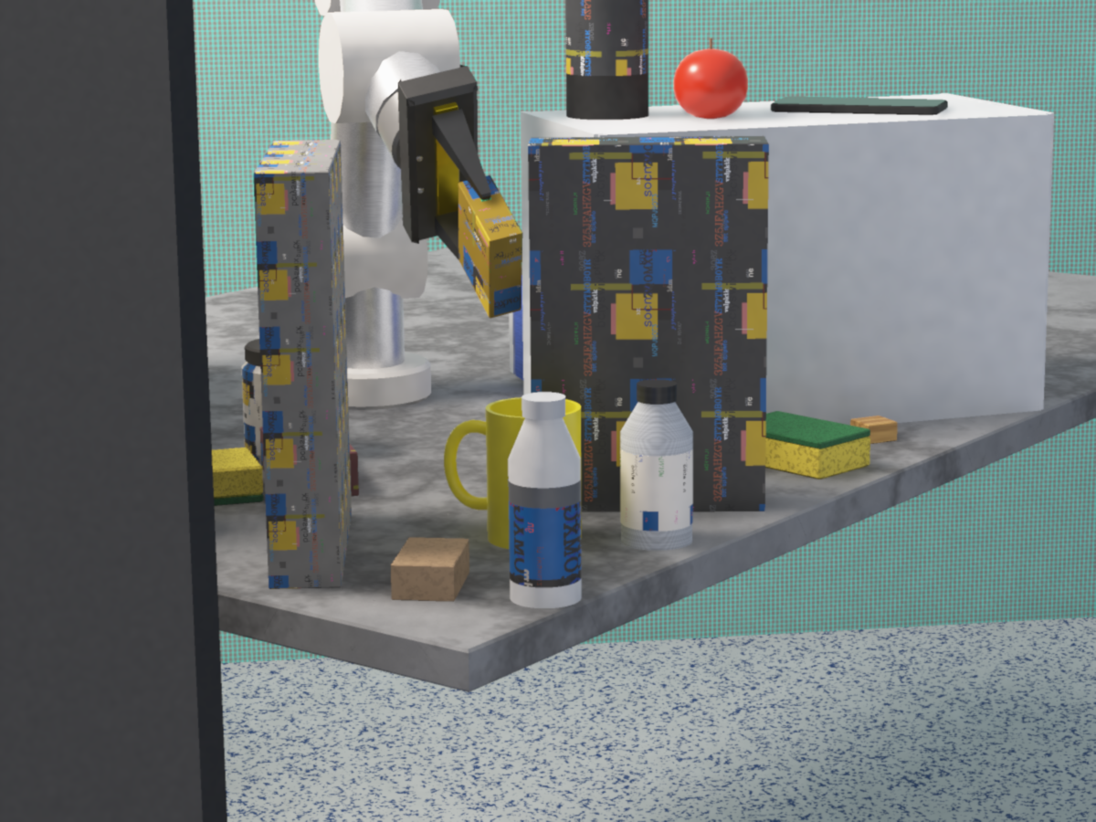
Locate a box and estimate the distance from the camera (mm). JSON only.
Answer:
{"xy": [654, 299], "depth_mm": 1876}

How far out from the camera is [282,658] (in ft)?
14.249

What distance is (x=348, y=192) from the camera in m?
2.247

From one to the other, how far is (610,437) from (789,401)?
32.0cm

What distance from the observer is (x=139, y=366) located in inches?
52.85

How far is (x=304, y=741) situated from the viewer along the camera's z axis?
393.9 cm

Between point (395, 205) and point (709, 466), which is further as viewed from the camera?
point (395, 205)

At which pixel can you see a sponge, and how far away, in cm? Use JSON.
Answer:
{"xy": [814, 446], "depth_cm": 200.5}

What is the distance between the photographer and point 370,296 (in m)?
2.285

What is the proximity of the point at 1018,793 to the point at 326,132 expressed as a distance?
1.603 m

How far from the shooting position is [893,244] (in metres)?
2.171

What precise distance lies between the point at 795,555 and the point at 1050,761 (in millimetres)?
763

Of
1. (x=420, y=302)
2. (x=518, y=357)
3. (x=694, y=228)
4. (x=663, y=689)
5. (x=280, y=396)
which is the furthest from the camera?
(x=663, y=689)

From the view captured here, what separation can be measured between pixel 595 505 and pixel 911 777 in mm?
1979

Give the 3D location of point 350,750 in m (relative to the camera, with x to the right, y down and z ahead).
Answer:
(-0.321, 0.550, 3.896)

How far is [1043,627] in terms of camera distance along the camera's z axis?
4.482m

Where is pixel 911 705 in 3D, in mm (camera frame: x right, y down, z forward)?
(618, 500, 4076)

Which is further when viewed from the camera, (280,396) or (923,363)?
(923,363)

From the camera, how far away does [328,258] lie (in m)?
1.668
